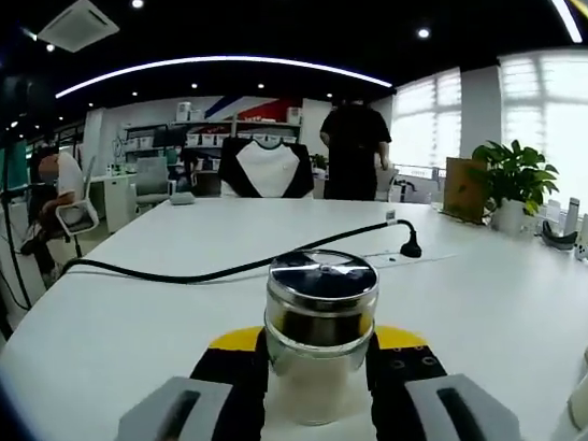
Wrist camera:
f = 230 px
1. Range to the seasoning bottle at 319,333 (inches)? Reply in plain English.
From the viewpoint of this photo, the seasoning bottle at 319,333 is 2.8 in away.
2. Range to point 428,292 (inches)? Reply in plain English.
From the viewpoint of this photo, point 428,292 is 8.6 in away.
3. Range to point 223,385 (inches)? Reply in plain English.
From the viewpoint of this photo, point 223,385 is 2.3 in away.
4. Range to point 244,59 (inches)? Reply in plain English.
From the viewpoint of this photo, point 244,59 is 109.5 in away.
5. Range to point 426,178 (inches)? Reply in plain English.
From the viewpoint of this photo, point 426,178 is 116.8 in away.
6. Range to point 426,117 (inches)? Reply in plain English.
From the viewpoint of this photo, point 426,117 is 111.6 in away.
